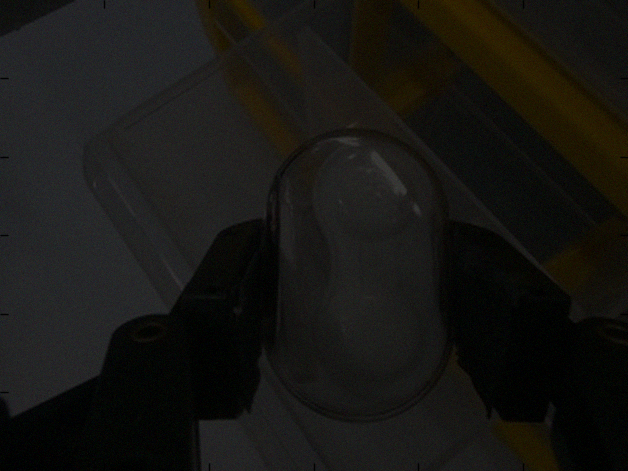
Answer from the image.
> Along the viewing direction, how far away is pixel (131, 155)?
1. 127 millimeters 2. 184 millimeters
1
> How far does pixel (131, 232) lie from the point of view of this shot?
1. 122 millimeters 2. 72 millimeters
1
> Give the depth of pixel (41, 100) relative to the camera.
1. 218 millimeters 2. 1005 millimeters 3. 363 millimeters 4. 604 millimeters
3
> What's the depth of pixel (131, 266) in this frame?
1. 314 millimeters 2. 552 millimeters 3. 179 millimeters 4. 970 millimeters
1
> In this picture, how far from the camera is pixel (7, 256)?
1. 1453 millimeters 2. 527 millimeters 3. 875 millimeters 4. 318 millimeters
4
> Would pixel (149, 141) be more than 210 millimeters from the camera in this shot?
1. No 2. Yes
1
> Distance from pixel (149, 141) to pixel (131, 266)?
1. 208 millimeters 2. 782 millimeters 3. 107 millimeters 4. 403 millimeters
1
